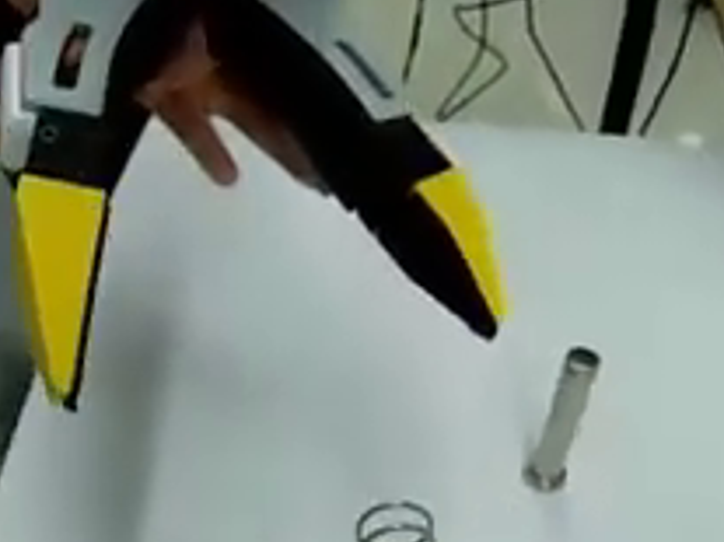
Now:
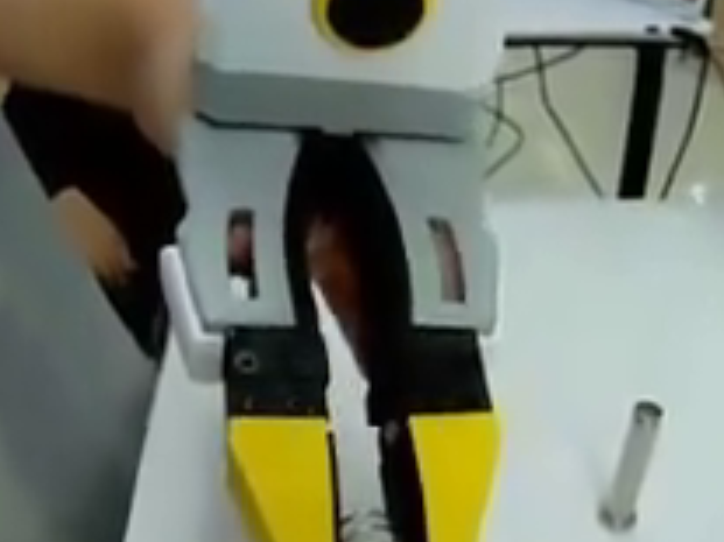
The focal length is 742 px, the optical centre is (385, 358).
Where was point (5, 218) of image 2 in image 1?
out of view
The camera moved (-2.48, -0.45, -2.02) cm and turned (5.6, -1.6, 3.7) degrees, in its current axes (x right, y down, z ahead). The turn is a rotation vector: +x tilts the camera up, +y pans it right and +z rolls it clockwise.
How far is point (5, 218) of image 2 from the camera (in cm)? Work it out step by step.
Same point in image 1: out of view, so can't triangulate
Estimated depth ~ 29.7 cm
